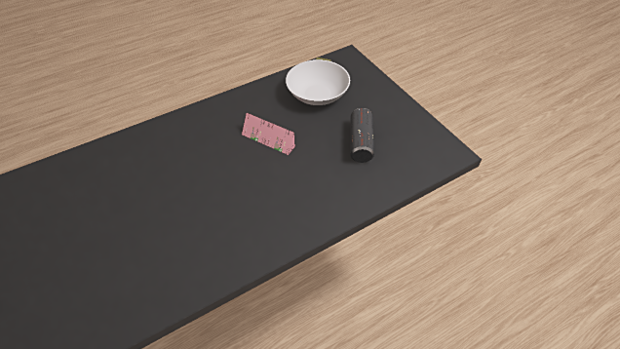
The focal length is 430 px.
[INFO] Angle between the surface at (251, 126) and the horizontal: 58 degrees
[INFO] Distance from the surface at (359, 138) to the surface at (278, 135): 18.9 cm
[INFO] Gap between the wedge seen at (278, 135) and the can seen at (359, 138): 13.0 cm
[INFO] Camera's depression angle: 51 degrees
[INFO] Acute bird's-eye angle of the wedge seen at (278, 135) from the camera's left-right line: 30 degrees
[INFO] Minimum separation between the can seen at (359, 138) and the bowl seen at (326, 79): 5.7 cm
